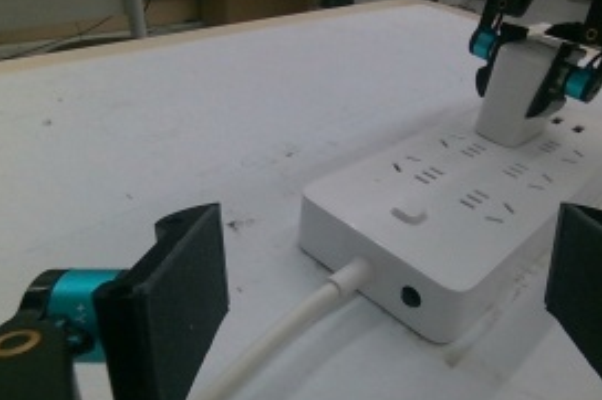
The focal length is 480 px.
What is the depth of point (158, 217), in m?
0.230
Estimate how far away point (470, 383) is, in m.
0.170
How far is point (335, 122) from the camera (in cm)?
33.8
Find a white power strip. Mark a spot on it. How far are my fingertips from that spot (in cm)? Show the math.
Where the fingertips would meet: pixel (389, 256), depth ~ 11.2 cm
White power strip: pixel (441, 208), depth ~ 20.7 cm
Forward = object depth - fingertip depth = 20.7 - 11.2 = 9.5 cm
Right of the fingertips ~ 3.2 cm
Down from the fingertips ~ -1.5 cm
Distance = sqrt(forward**2 + right**2 + down**2) = sqrt(9.5**2 + 3.2**2 + (-1.5)**2) = 10.1 cm
